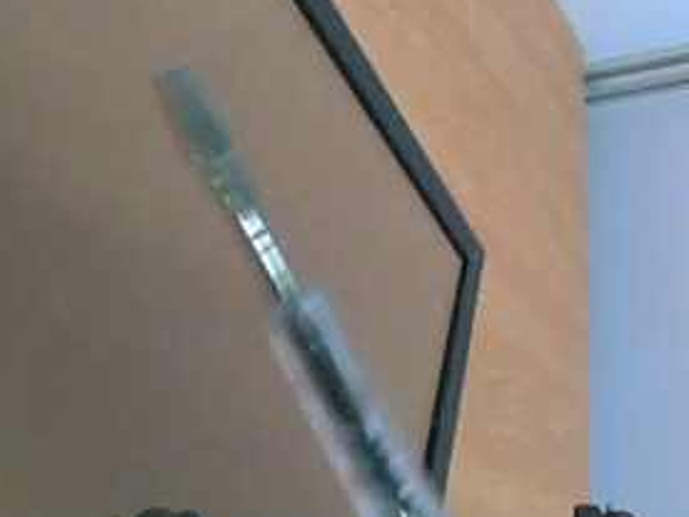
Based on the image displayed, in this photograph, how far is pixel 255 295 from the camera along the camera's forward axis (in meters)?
0.356

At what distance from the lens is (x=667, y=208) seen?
0.832 m

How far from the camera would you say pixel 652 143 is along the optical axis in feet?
2.834

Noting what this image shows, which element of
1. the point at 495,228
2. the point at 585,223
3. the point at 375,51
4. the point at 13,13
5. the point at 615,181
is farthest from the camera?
the point at 615,181

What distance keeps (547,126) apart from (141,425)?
0.523 metres

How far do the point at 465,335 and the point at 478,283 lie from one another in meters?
0.039

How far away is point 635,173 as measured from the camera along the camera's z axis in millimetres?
860

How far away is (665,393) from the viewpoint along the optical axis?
77.0cm

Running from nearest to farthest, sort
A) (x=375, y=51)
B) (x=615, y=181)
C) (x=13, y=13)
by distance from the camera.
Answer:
(x=13, y=13) → (x=375, y=51) → (x=615, y=181)

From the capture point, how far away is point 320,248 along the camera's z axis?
402 millimetres

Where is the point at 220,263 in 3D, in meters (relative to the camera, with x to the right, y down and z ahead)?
(-0.042, 0.001, 0.341)

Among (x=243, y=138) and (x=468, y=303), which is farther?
(x=468, y=303)

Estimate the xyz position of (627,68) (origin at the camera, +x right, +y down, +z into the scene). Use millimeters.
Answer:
(261, -175, 882)

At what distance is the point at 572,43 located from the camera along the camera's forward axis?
32.98 inches

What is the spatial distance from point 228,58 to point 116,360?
0.127 m

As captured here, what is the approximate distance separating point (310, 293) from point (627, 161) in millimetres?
557

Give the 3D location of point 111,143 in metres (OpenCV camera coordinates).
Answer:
(-0.071, -0.035, 0.301)

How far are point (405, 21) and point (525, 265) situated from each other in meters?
0.204

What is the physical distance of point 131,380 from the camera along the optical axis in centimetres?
29.6

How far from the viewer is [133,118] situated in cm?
31.1

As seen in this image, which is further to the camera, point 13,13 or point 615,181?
point 615,181

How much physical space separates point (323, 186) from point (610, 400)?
463 millimetres
